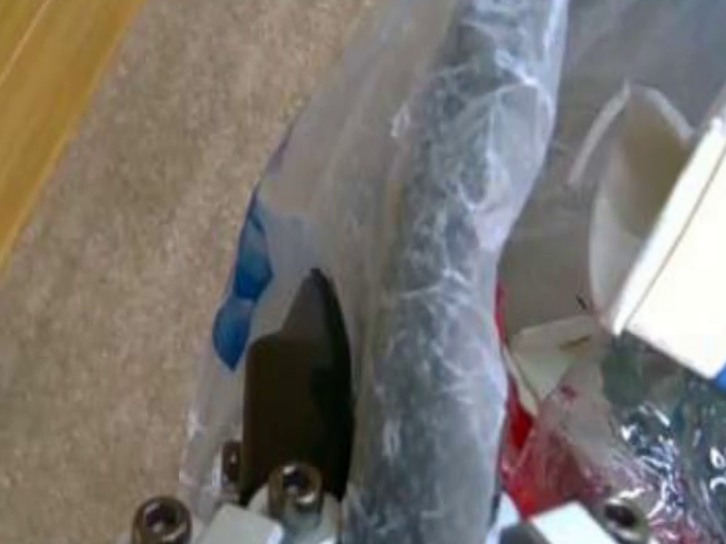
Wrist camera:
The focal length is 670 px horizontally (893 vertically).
I need to know which is nearer the camera, pixel 424,416 or pixel 181,154.
Options: pixel 424,416 | pixel 181,154

pixel 424,416

Guess how far pixel 94,265 is from the lens.
Options: 47 centimeters | 92 centimeters | 184 centimeters

47 centimeters

In the actual world, pixel 580,110 is how far from pixel 245,108?
Options: 64 centimeters | 41 centimeters | 26 centimeters | 101 centimeters

41 centimeters

Pixel 718,98 is how far from the camera?
Options: 25 centimeters | 8 centimeters | 4 centimeters | 14 centimeters

14 centimeters

How far does pixel 245,108 lie from the point of view of this shot?
Options: 123 centimeters | 80 centimeters | 53 centimeters

53 centimeters

Of pixel 580,110 and pixel 226,156, which lies nearer to the camera?
Options: pixel 580,110 | pixel 226,156

pixel 580,110

distance pixel 94,265 and pixel 424,416
Options: 43 centimeters | 93 centimeters

43 centimeters

